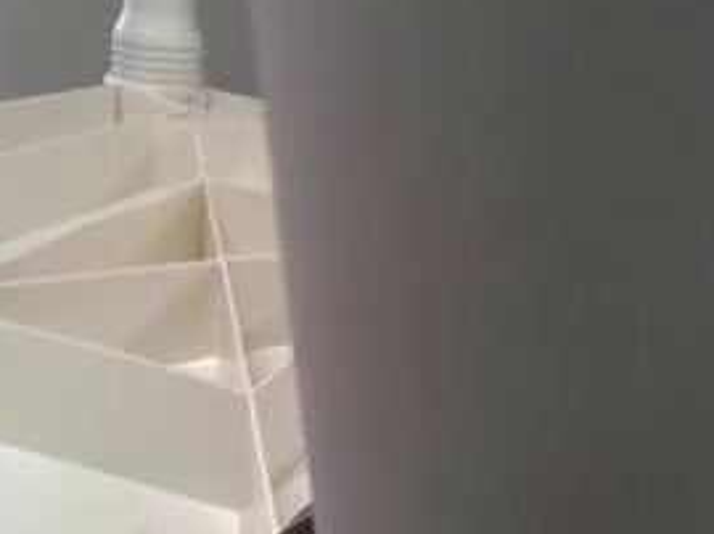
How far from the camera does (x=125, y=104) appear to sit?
1.622 ft

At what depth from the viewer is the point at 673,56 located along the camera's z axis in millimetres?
44

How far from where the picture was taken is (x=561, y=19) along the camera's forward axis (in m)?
0.04

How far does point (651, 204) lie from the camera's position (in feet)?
0.15

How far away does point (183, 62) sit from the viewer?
0.56m

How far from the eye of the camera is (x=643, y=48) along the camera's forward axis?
4.4 centimetres
